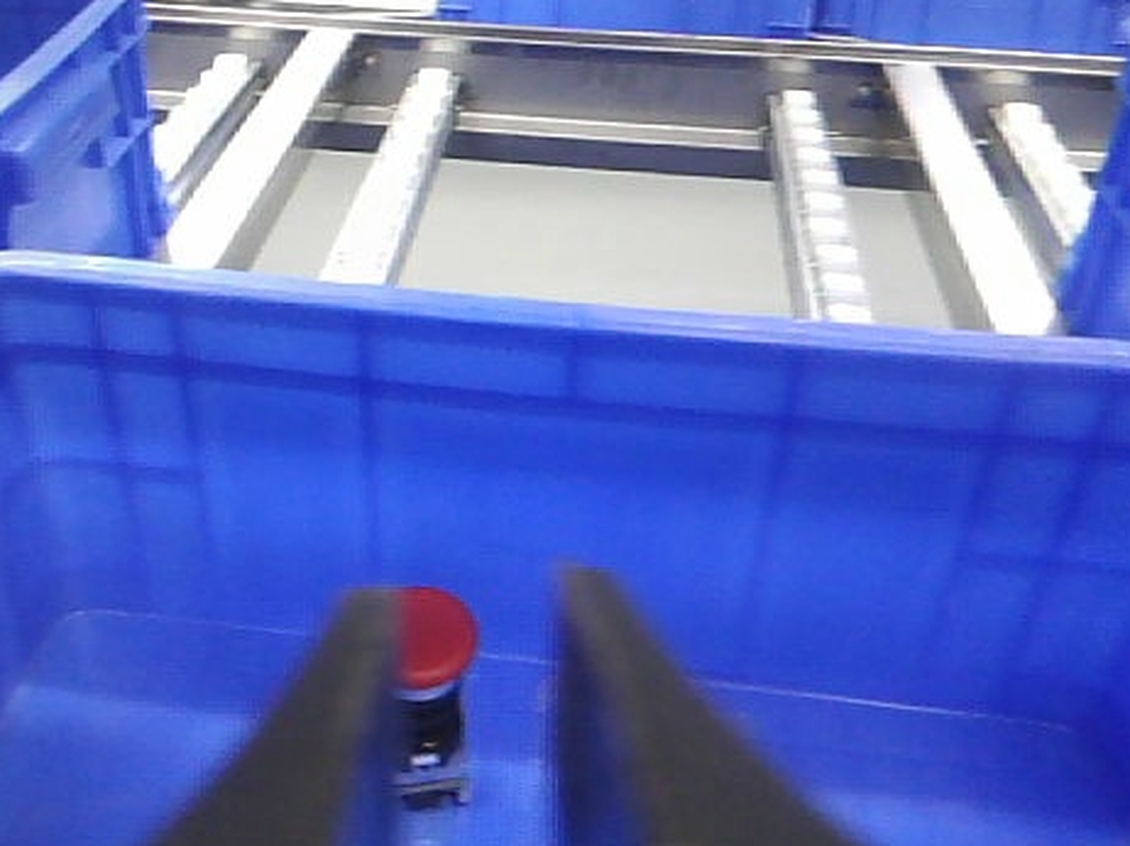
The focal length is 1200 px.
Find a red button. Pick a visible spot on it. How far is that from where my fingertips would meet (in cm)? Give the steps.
Where the fingertips would meet: at (483, 669), depth ≈ 11.7 cm
Red button: at (441, 634), depth ≈ 38.5 cm
Forward = object depth - fingertip depth = 38.5 - 11.7 = 26.8 cm
Right of the fingertips ≈ -0.6 cm
Down from the fingertips ≈ 6.3 cm
Distance = sqrt(forward^2 + right^2 + down^2) = sqrt(26.8^2 + (-0.6)^2 + 6.3^2) = 27.5 cm
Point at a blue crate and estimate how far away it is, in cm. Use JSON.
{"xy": [33, 551], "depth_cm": 45.5}
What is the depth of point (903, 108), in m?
0.93
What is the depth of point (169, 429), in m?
0.43
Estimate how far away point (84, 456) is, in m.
0.44
